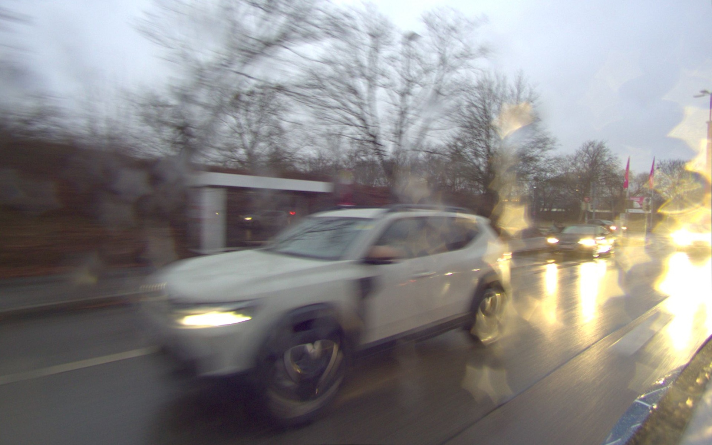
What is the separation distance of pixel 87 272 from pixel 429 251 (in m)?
8.23

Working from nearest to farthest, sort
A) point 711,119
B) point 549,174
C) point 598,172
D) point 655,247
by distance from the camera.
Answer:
1. point 655,247
2. point 549,174
3. point 711,119
4. point 598,172

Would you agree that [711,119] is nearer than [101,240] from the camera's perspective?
No

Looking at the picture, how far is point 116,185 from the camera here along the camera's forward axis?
34.7 ft

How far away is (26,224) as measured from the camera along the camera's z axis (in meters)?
8.94

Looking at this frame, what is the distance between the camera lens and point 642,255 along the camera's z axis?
53.1 feet

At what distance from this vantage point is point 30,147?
1039 cm

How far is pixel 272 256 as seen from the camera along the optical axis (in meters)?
3.36

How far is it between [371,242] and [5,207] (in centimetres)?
1087

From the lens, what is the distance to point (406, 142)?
2000 centimetres

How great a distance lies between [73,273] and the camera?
826 cm

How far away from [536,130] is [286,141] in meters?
24.7

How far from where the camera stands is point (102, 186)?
1060cm

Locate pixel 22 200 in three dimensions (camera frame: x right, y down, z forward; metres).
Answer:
(-8.00, -0.42, 8.95)

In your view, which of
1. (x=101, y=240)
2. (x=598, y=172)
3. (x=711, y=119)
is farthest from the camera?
(x=598, y=172)

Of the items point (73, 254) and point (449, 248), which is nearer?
point (449, 248)

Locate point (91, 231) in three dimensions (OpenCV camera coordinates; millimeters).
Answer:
(-6677, 315, 9445)

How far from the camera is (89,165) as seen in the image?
10.5 metres

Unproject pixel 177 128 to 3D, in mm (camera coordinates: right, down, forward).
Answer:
(-5966, -2977, 12609)

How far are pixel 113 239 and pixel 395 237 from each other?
9300 millimetres

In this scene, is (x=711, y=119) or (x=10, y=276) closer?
(x=10, y=276)

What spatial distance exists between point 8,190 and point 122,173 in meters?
2.51

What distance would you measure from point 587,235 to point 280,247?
52.2 ft
